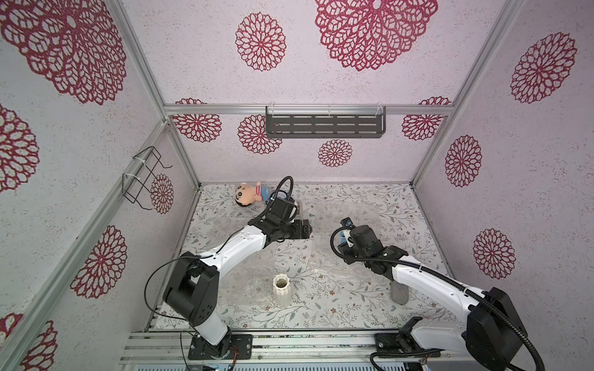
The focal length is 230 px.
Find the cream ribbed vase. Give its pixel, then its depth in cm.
(282, 296), 72.8 cm
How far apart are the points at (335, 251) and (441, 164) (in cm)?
75.1
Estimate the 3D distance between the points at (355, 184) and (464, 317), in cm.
86.1
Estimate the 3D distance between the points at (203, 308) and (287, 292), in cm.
32.0
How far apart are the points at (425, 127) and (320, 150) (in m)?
0.48
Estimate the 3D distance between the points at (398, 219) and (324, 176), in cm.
43.6
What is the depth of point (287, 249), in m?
0.99
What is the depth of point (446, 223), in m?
1.05
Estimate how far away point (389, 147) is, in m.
1.13
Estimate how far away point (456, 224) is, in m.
0.99
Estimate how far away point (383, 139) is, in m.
1.09
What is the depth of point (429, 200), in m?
1.17
